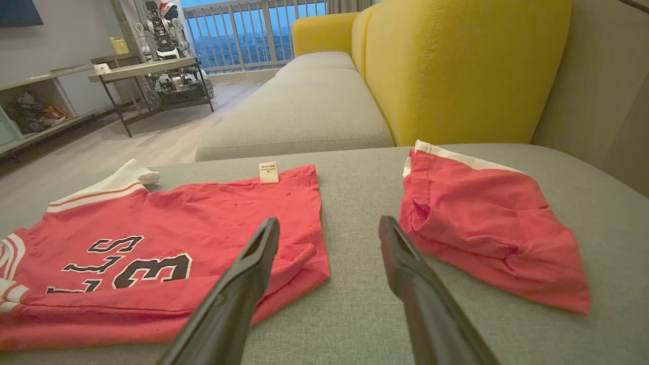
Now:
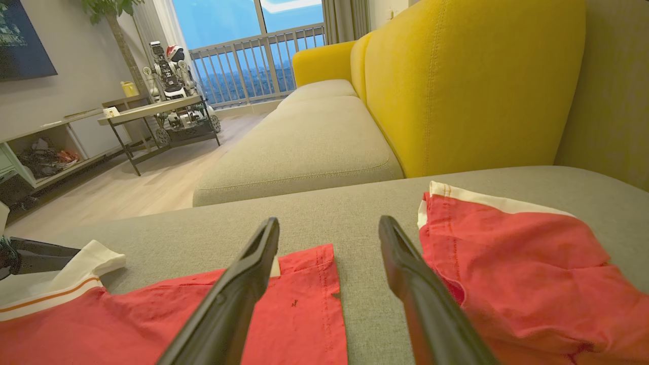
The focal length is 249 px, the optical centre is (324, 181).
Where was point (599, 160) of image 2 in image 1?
[566, 141]
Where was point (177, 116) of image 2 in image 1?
[169, 78]
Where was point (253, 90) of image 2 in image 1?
[248, 56]
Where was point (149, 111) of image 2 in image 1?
[141, 71]
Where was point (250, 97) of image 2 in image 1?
[245, 63]
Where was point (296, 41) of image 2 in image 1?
[296, 7]
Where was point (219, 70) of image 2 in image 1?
[214, 32]
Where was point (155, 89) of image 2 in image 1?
[147, 47]
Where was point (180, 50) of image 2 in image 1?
[174, 8]
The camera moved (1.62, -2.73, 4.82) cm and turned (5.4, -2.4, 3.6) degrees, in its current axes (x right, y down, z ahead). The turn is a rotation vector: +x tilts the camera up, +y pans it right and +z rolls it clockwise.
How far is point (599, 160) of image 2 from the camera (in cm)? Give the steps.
In image 1: (566, 141)
Lens distortion: too large to triangulate
Depth by eye ≈ 38.6 cm
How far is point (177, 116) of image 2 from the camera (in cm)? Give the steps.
In image 1: (169, 78)
Lens distortion: small
With the camera's turn undone = (169, 78) rotated by (-5.4, 2.4, -3.6) degrees = (183, 116)
Parallax in x = 183 - 177 = 6 px, too small to triangulate
Depth by eye ≈ 232.3 cm
